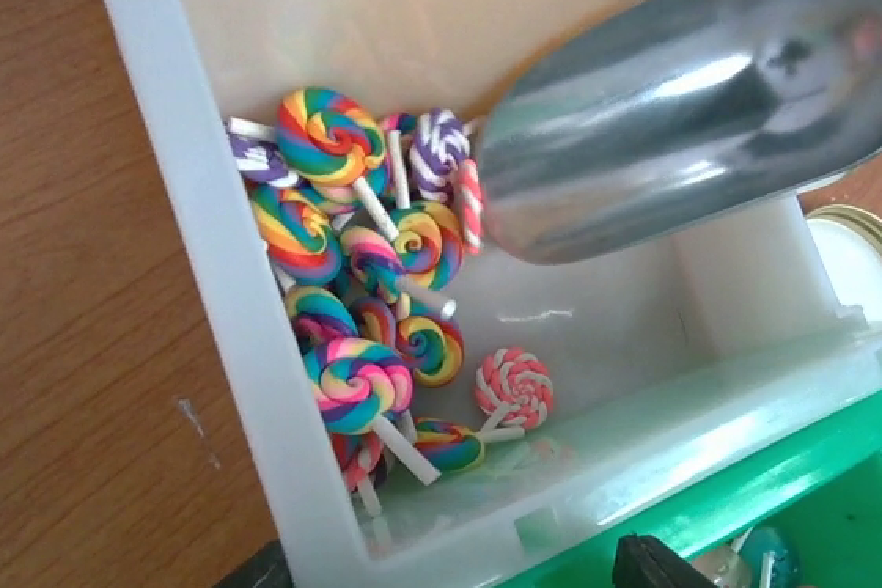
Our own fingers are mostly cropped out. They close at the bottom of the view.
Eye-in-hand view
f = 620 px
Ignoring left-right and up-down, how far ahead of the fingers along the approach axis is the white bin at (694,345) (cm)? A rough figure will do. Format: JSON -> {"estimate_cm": 12}
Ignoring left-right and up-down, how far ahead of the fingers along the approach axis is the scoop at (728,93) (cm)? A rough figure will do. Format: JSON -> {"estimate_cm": 9}
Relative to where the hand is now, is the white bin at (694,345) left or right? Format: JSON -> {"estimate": "right"}
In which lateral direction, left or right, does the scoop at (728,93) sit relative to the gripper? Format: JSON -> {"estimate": "right"}
